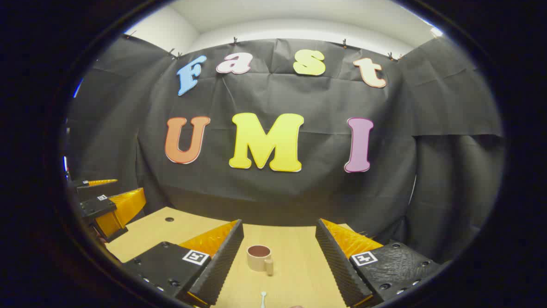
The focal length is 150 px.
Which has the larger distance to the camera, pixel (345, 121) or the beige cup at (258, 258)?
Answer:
pixel (345, 121)
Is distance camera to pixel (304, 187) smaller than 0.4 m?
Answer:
no
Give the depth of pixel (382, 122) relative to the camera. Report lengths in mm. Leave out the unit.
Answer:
633
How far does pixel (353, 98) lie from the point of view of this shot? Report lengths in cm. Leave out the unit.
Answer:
68
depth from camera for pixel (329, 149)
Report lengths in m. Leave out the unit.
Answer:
0.67
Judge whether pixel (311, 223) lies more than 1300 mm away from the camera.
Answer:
no
